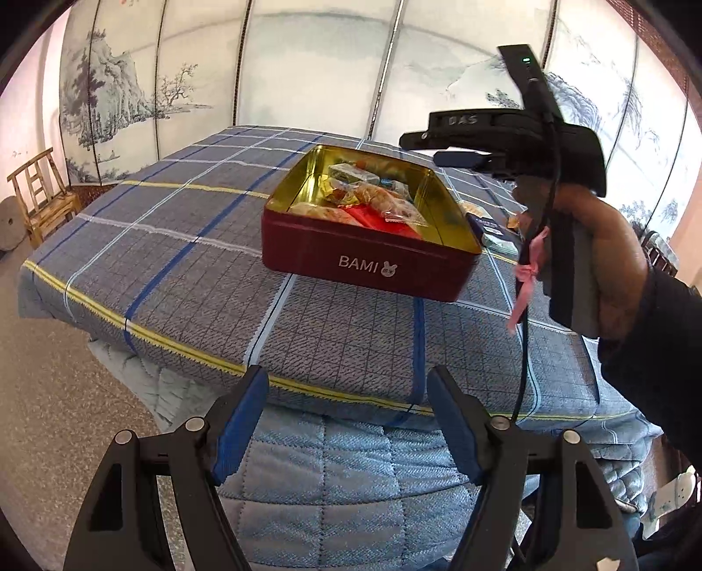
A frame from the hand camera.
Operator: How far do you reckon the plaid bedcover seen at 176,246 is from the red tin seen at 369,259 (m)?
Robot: 0.178 m
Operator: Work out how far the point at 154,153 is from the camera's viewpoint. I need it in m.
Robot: 0.906 m
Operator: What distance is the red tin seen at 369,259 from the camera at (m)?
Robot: 0.198 m
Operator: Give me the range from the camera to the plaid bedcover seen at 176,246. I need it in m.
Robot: 0.212 m
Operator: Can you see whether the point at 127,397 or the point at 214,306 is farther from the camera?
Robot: the point at 127,397
